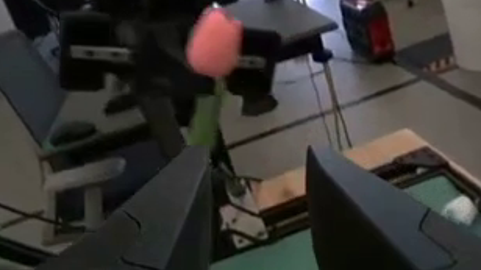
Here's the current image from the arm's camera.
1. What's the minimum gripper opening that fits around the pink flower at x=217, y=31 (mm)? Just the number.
36
